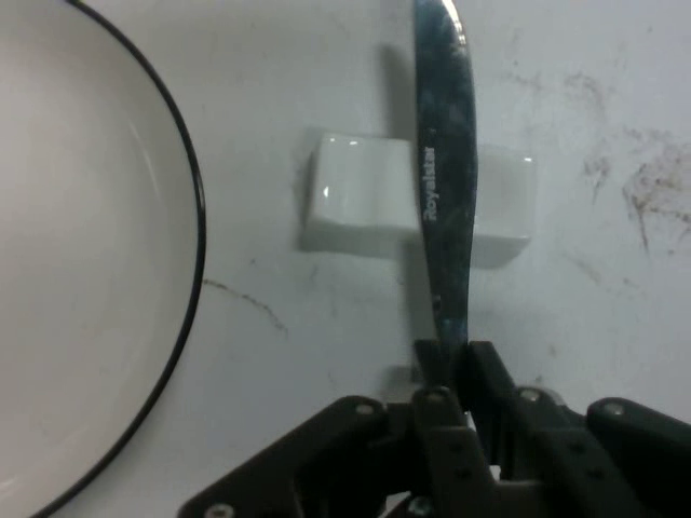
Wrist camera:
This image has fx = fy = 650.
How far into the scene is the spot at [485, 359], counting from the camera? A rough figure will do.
16 centimetres
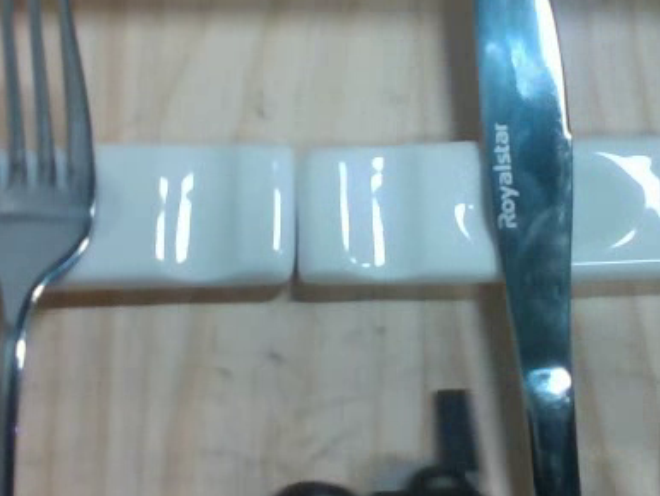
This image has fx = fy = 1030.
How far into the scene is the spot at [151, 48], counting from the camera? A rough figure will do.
26 centimetres
